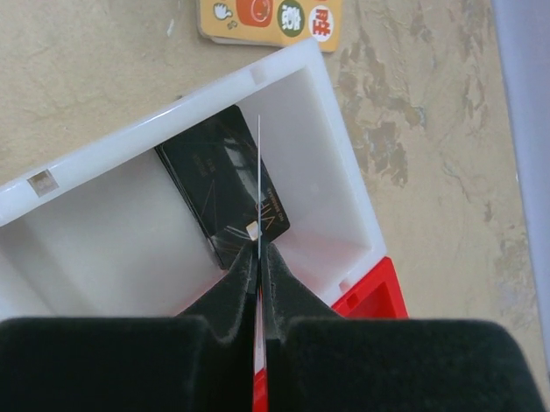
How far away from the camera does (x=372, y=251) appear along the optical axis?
0.670ft

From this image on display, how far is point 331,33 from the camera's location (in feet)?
0.85

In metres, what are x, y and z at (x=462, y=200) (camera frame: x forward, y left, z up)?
(0.390, -0.190, 0.005)

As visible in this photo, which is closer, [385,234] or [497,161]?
[385,234]

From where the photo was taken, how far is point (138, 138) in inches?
5.17

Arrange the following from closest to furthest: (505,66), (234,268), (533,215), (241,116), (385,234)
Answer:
1. (234,268)
2. (241,116)
3. (385,234)
4. (505,66)
5. (533,215)

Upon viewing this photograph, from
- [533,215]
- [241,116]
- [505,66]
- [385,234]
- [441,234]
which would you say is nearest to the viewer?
[241,116]

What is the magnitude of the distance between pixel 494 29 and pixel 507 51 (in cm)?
3.7

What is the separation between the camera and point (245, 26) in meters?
0.22

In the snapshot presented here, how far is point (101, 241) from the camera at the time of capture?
19.9cm

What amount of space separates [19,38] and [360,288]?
0.20 m

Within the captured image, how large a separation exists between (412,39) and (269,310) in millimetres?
308

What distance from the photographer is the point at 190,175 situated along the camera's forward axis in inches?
8.54

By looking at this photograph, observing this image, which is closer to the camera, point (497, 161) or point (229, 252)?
point (229, 252)

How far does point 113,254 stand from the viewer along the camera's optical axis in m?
0.20

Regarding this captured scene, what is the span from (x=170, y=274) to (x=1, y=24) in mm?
148

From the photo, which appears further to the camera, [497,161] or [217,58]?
[497,161]

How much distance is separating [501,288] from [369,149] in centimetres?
28.7

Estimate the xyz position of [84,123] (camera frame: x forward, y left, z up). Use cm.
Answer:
(19.0, 9.7, 4.2)

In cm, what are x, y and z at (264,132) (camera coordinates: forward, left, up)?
(22.2, 0.6, 4.3)

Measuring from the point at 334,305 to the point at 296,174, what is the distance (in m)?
0.08

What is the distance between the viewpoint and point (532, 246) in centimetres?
49.9

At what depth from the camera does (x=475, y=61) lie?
14.68 inches
